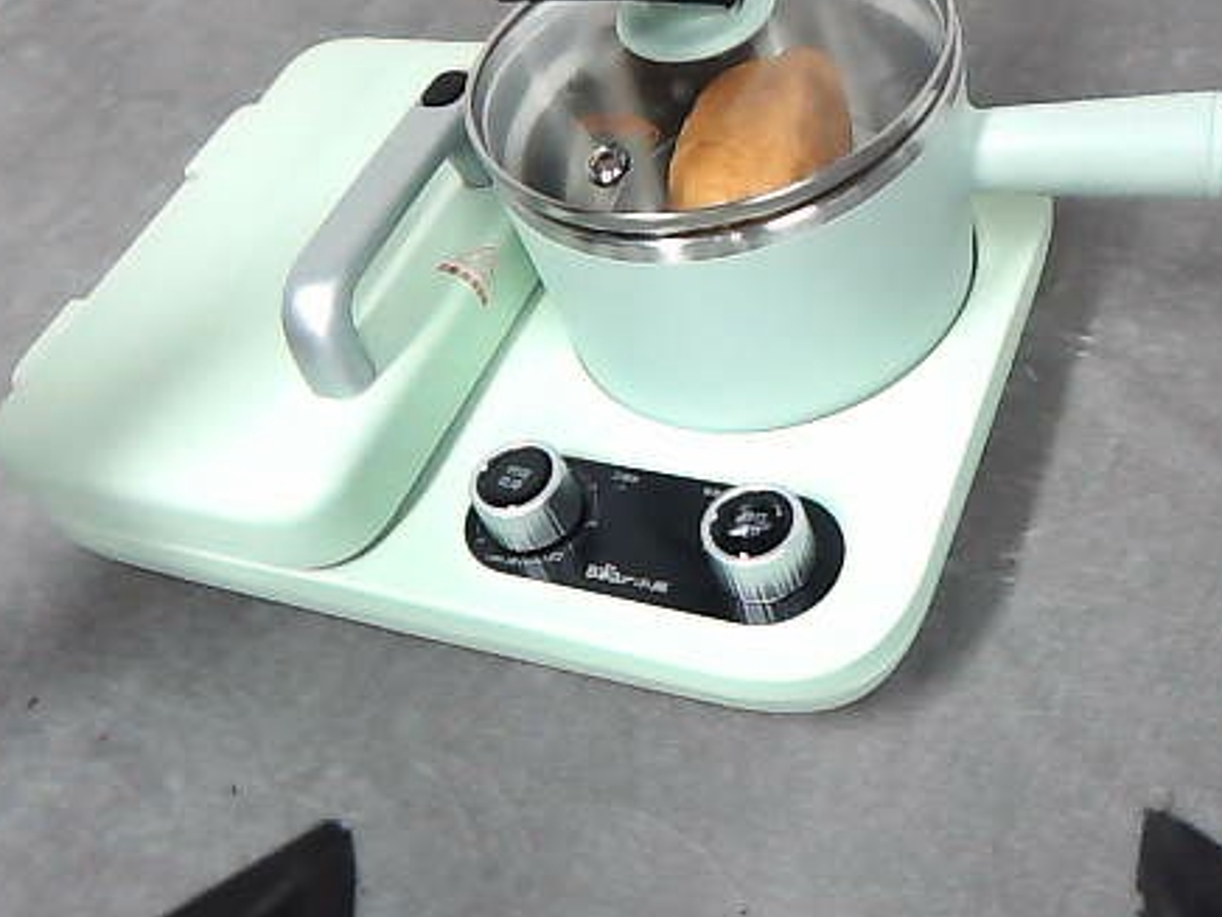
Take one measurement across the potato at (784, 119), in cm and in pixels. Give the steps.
True span ~ 5.6 cm
Edges: (677, 146), (845, 104)
Span in the image = sqrt((845 - 677)**2 + (146 - 104)**2) = 173 px
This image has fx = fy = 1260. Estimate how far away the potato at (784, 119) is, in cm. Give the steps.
Distance from the camera = focal length * true span / span in the image = 1260 * 5.6 / 173 = 40.8 cm
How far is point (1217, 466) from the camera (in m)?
0.45
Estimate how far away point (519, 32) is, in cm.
42.2
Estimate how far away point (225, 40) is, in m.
0.78
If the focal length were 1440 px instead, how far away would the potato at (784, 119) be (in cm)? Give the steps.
Distance from the camera = focal length * true span / span in the image = 1440 * 5.6 / 173 = 46.6 cm
